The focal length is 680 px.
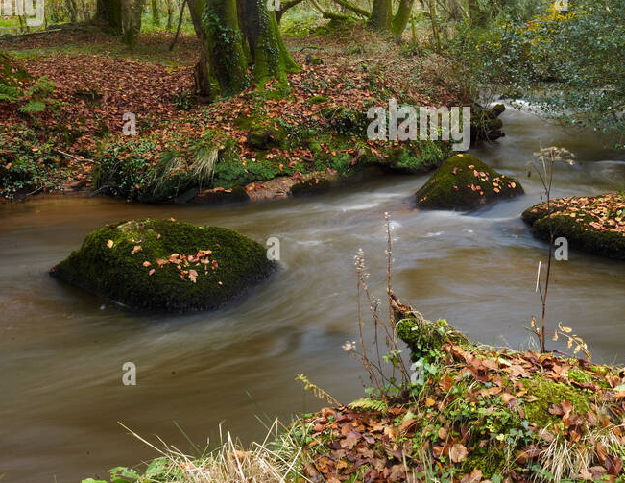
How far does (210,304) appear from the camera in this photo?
813cm

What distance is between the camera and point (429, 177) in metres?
13.1

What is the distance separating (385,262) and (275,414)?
12.8 feet

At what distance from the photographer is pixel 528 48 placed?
13.7 metres

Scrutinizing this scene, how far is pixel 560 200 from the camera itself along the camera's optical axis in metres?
10.1

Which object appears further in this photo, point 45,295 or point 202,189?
point 202,189

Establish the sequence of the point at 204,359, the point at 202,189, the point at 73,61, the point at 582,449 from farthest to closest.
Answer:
the point at 73,61 → the point at 202,189 → the point at 204,359 → the point at 582,449

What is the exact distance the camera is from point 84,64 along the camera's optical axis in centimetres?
1766

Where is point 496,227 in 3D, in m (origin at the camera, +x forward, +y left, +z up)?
(10.36, -2.88, 0.22)

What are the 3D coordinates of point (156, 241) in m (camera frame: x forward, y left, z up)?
(8.41, 1.78, 0.03)

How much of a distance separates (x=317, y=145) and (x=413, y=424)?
9795mm

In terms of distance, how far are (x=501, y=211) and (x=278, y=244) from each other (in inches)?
146

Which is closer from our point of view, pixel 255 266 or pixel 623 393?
pixel 623 393

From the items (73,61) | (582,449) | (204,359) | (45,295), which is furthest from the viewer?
(73,61)

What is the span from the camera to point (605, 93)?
39.6 feet

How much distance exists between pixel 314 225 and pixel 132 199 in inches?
136

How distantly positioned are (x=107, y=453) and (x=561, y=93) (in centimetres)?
1118

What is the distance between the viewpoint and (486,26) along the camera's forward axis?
58.7 feet

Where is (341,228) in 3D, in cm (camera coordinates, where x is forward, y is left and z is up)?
(1101, -50, 23)

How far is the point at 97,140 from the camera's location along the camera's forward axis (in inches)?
549

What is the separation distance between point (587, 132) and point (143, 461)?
14052 mm

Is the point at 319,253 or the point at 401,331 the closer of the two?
the point at 401,331

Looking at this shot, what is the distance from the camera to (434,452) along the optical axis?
399cm
